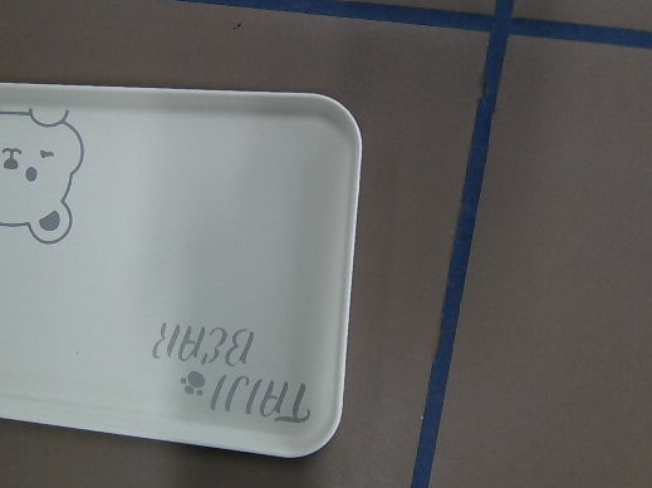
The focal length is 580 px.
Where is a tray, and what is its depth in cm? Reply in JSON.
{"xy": [124, 259], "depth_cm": 38.1}
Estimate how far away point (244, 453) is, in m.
0.37
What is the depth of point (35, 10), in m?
0.39
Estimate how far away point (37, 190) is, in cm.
39.1
